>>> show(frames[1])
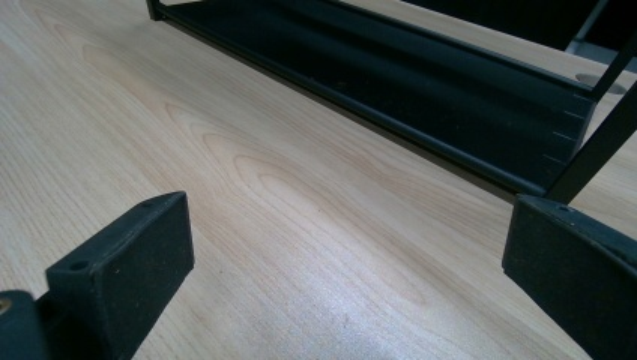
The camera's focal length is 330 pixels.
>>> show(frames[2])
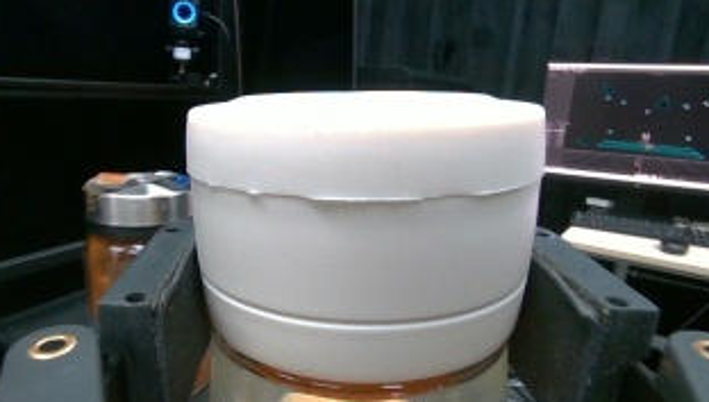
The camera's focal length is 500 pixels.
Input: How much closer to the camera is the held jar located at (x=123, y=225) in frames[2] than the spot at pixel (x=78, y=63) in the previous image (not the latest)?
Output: 11.6 centimetres.
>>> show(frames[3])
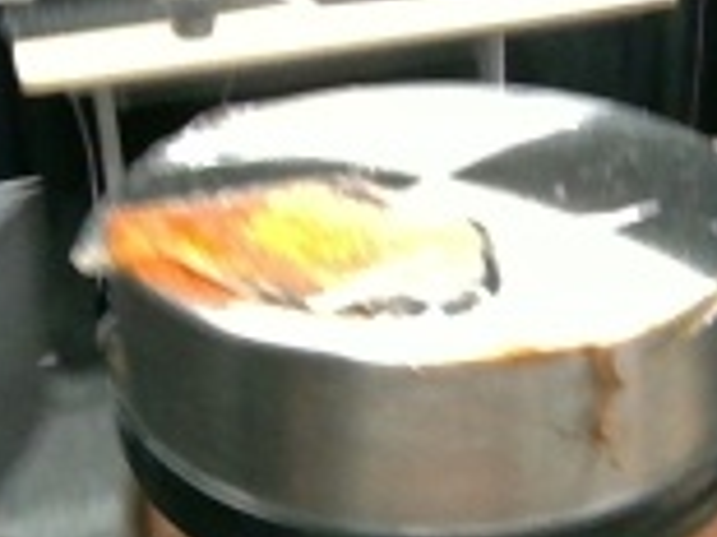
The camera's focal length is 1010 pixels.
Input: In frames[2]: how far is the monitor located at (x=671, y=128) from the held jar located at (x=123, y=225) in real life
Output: 172.5 centimetres.
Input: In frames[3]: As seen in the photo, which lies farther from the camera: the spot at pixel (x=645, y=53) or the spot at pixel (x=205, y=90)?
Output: The spot at pixel (x=645, y=53).
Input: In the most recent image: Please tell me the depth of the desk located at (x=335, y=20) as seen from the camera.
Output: 149.3 centimetres.
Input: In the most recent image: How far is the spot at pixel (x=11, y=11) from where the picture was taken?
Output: 161.2 centimetres.
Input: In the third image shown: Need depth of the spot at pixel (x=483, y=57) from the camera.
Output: 177.7 centimetres.
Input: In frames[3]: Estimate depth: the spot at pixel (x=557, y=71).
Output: 198.5 centimetres.
